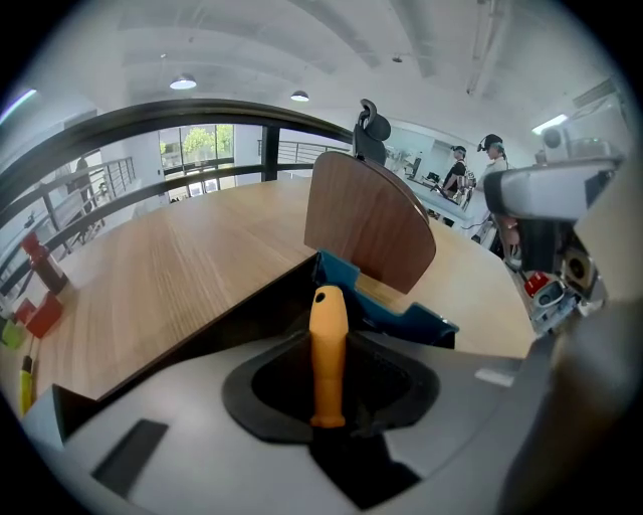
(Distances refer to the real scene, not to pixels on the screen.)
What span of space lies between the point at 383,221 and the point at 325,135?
31.48 inches

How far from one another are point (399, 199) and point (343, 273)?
0.086m

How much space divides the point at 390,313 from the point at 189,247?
256mm

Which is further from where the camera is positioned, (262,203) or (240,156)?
(240,156)

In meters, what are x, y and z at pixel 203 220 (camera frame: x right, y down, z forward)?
(-0.215, -0.063, 0.229)

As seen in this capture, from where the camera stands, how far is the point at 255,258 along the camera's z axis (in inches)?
7.15

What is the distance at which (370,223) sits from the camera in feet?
0.509

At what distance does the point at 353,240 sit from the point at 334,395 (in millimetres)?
150

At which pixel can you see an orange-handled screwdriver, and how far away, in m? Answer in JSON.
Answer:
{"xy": [329, 353], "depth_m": 0.087}

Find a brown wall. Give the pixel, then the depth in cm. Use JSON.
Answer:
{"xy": [371, 220], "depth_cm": 15.3}

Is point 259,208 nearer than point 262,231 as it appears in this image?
No

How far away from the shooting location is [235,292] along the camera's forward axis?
14.0 cm

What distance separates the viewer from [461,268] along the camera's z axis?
0.817 ft

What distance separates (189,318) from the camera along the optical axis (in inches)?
4.21

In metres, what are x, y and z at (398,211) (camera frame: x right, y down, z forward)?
(0.073, -0.042, 0.134)

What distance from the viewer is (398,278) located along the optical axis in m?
0.168

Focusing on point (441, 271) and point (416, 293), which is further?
point (441, 271)

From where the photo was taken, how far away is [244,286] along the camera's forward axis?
148mm

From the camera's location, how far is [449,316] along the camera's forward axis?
0.153m
